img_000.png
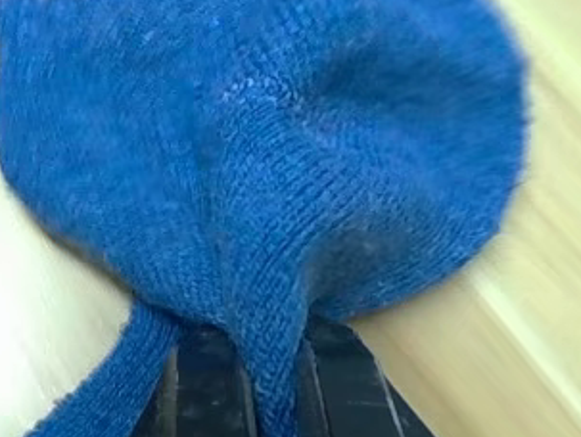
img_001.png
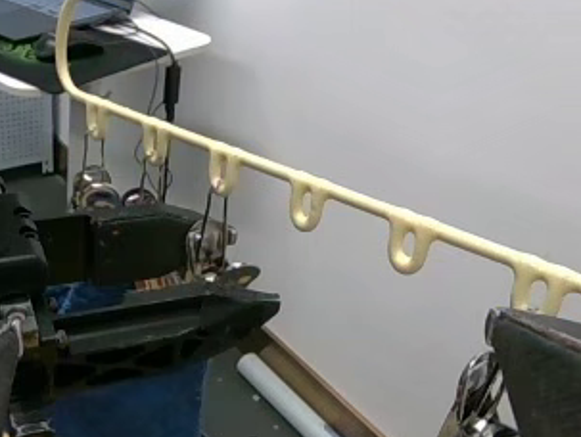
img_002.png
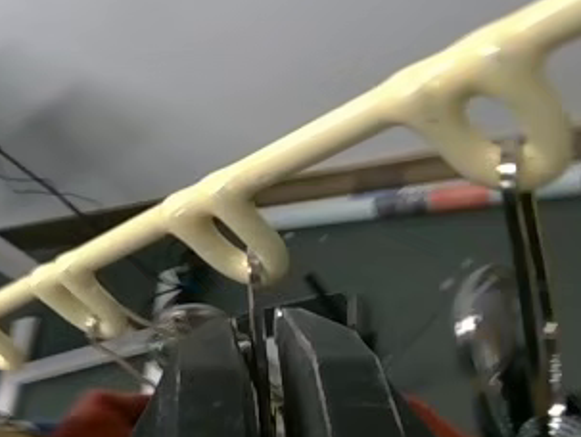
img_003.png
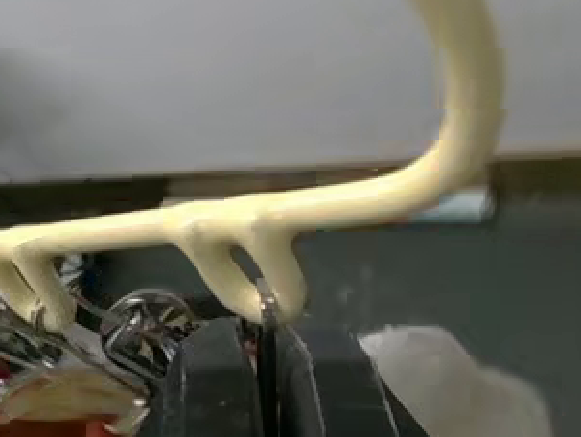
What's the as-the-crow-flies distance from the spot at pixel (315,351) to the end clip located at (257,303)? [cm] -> 1.5 cm.
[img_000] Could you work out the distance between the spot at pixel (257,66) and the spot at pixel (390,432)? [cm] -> 5.5 cm.
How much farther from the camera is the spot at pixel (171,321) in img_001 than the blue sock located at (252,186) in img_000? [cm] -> 11.4 cm.
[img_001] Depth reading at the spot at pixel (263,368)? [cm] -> 141.0 cm.
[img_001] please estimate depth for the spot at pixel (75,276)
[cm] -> 22.5 cm.
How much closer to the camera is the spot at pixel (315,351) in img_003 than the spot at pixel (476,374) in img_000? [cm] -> 4.6 cm.
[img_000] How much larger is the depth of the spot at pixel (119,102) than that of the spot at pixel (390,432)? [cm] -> 4.2 cm.
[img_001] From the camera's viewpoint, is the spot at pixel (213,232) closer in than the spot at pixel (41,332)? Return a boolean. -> False
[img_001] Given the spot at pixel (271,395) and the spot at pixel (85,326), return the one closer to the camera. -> The spot at pixel (85,326).
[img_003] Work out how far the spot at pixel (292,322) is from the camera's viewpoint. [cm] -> 9.2 cm.
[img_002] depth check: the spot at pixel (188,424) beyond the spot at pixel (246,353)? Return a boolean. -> False
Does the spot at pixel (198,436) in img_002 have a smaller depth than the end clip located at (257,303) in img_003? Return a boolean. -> True
